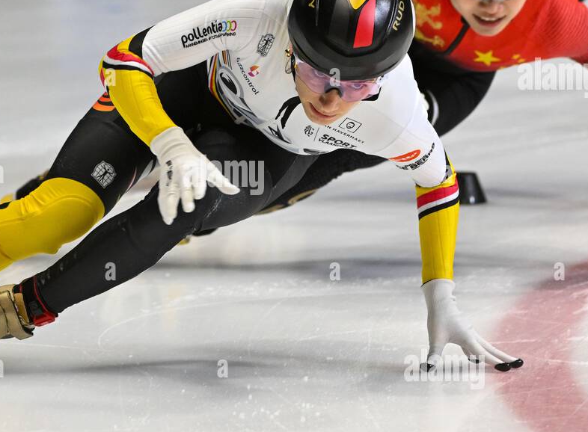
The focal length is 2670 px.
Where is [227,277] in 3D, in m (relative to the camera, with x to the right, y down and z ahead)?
(-0.21, 0.19, 8.33)

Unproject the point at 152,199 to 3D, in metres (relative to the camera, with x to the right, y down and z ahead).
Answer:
(-0.33, -0.04, 6.27)

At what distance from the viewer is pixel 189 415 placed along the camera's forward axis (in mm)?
6067

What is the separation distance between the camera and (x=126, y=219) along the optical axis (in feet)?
20.6

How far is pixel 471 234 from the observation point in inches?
365

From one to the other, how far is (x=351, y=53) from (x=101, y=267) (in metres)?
0.97

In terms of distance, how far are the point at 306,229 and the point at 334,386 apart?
3052mm

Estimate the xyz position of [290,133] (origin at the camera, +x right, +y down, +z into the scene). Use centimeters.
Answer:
(-1, -20, 657)

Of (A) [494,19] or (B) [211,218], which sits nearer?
(B) [211,218]

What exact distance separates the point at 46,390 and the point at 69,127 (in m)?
5.31

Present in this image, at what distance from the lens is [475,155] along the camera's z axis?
37.3 ft

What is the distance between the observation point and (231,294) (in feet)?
26.2

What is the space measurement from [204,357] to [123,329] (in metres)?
0.49

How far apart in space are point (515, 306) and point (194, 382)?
145 centimetres

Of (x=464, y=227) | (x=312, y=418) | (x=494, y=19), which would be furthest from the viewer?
(x=464, y=227)

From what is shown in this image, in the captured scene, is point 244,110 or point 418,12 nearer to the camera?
point 244,110

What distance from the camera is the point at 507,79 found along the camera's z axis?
13892 mm

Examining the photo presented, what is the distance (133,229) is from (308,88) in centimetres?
59

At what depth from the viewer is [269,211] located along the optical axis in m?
8.49

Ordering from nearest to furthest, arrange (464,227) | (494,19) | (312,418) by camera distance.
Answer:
(312,418) → (494,19) → (464,227)

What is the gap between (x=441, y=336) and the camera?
662 cm

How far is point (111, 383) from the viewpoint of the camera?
256 inches
